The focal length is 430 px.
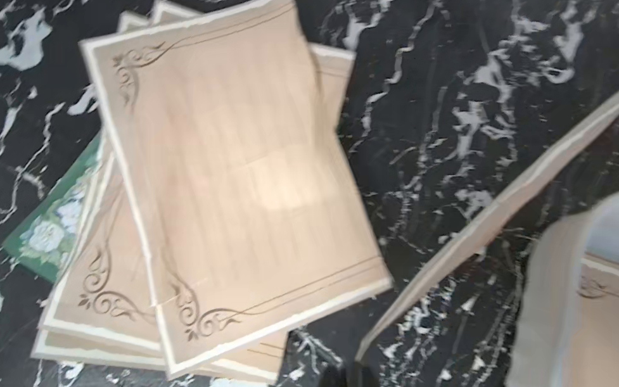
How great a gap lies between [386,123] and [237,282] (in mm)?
130

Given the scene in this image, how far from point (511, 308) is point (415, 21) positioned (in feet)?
0.62

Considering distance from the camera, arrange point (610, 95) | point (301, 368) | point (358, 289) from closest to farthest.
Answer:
1. point (358, 289)
2. point (301, 368)
3. point (610, 95)

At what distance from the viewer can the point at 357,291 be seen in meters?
0.24

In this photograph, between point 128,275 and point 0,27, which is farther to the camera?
point 0,27

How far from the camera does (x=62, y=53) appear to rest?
27.6 cm

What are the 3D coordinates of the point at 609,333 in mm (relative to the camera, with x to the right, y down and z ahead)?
(187, 81, 257)

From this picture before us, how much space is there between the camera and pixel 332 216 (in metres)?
0.25

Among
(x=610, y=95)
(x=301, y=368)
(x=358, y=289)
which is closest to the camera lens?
(x=358, y=289)

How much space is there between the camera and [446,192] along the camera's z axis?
0.898 feet

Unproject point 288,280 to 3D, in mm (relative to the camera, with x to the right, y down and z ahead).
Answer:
(-10, 44, 245)

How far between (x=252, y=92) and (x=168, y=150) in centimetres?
5.6

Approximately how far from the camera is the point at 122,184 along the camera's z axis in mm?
251

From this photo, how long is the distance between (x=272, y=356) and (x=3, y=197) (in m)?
0.18

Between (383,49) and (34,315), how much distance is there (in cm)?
25.6

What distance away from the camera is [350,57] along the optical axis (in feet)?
0.85

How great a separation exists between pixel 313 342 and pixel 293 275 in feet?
0.15

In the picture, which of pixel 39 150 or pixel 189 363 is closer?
pixel 189 363

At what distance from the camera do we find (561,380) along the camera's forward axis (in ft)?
0.66

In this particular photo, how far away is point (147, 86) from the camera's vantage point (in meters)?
0.25

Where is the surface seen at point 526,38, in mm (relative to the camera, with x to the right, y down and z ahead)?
(158, -105, 286)

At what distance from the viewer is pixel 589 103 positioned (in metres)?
0.28
